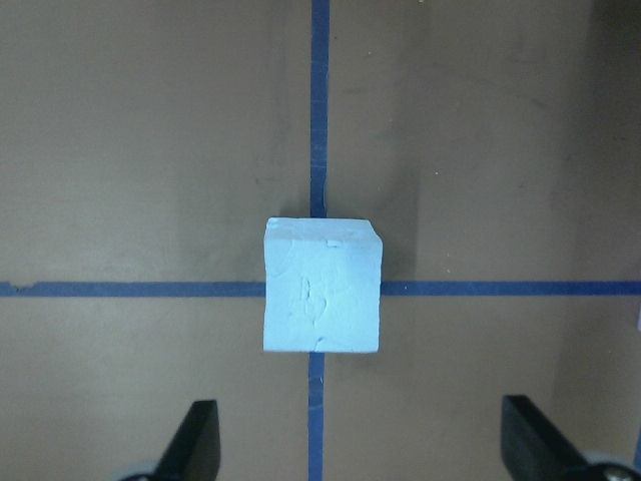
Camera distance of the spot at pixel (230, 115)? 265 millimetres.
Checking: how far is the spot at pixel (328, 404) from the spot at pixel (417, 221)? 136 millimetres.
What's the depth to the spot at pixel (28, 389)? 302 millimetres.
Please determine how far apart the spot at pixel (83, 377) and the spot at pixel (524, 62) are. 332 millimetres.
Depth estimate for the spot at pixel (506, 181), please. 281 millimetres.
Camera-to-spot at pixel (524, 62) range? 264 millimetres.
Please tell me the depth of the spot at pixel (328, 404) as seen from the camera. 314 millimetres.
